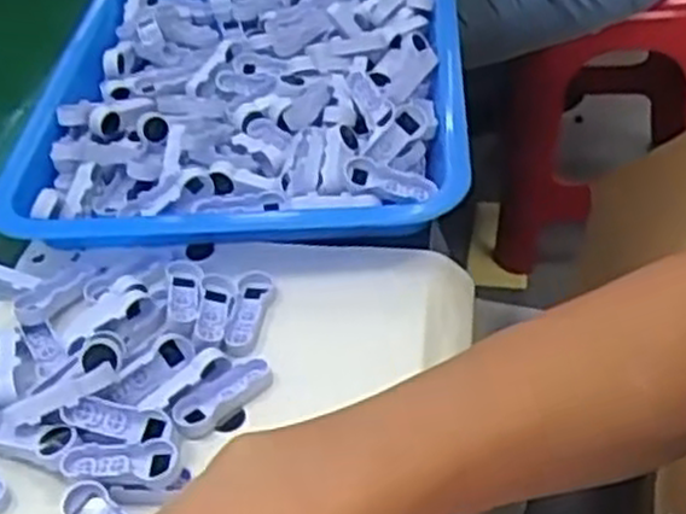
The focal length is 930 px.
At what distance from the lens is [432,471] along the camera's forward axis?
0.294 metres

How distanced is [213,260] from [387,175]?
10.3 centimetres

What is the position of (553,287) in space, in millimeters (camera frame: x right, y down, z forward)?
(341, 50, 1505)

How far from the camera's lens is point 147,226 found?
48.8 cm

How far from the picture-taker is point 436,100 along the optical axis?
22.22 inches

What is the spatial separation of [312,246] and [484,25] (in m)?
0.738

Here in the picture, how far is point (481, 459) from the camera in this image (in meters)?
0.306

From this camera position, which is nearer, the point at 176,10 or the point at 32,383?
the point at 32,383

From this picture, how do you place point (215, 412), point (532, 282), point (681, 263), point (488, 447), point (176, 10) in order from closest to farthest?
point (488, 447) → point (681, 263) → point (215, 412) → point (176, 10) → point (532, 282)

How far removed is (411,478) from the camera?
29.2 cm

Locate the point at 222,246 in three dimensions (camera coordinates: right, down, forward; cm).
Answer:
(-6.6, -0.6, 50.9)

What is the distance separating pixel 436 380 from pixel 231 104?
301 millimetres

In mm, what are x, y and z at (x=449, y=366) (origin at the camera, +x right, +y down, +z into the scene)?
(39, 40, 340)

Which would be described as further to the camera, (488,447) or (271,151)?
(271,151)

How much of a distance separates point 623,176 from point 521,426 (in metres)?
0.885

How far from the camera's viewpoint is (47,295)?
47.6cm

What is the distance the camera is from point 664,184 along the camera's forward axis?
112.8 centimetres

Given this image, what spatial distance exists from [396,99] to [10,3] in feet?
1.577

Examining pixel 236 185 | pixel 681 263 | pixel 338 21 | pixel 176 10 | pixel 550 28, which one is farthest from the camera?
pixel 550 28

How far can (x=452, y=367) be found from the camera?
1.108ft

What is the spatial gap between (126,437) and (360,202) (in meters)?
0.168

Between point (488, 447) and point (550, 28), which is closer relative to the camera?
point (488, 447)

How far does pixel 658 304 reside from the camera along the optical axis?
1.156ft
